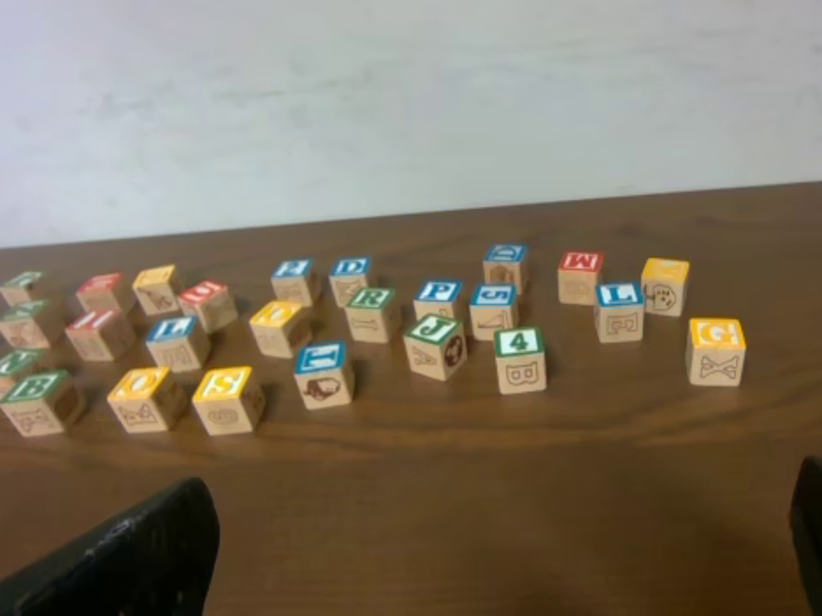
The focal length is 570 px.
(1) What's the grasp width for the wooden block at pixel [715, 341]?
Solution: 3.3 cm
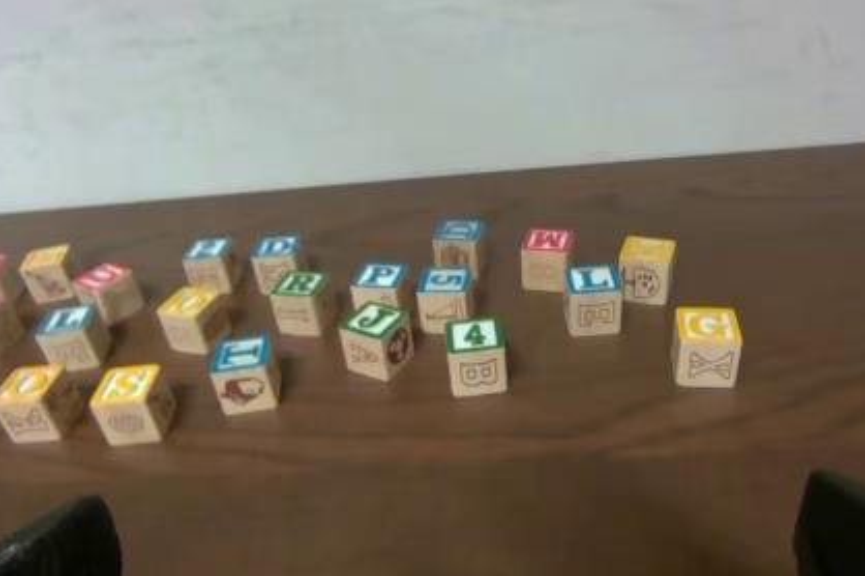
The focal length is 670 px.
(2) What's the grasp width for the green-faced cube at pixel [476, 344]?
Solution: 2.9 cm
